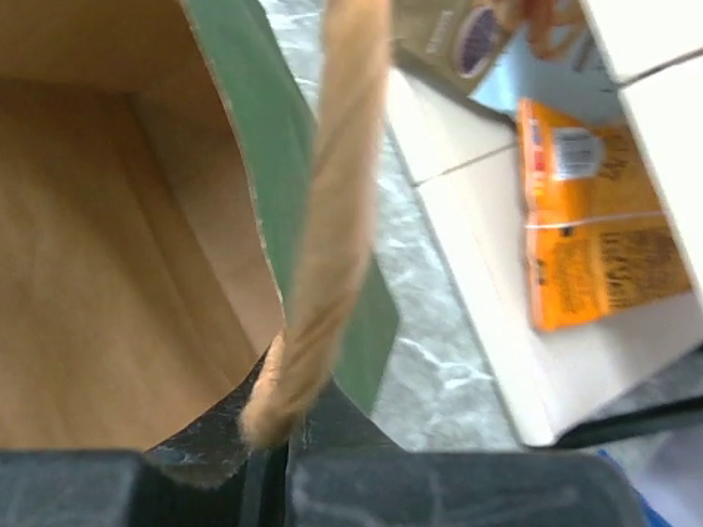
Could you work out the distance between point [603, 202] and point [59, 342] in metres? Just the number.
0.384
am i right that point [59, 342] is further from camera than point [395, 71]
No
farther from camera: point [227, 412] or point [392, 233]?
point [392, 233]
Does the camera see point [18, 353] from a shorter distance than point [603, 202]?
Yes
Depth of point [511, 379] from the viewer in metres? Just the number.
0.468
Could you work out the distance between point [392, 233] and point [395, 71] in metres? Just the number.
0.123
